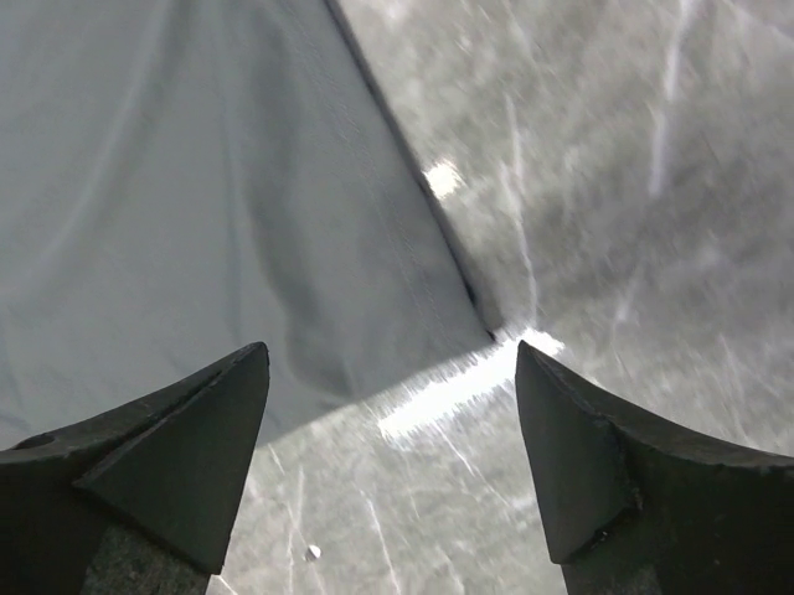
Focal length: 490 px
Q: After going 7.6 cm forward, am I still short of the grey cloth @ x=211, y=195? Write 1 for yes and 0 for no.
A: 1
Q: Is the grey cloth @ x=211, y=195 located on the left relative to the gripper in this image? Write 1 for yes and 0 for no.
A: 1
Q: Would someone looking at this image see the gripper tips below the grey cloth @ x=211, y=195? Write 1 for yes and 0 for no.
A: 1
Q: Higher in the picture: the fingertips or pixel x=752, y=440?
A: the fingertips
